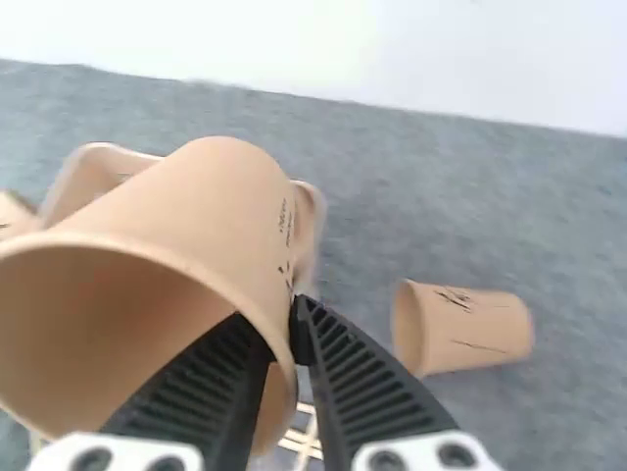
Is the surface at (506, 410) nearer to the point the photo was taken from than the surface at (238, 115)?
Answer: yep
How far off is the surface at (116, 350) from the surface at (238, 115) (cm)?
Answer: Just about 37.5 cm.
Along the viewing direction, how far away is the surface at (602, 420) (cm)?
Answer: I'd say 34.5 cm.
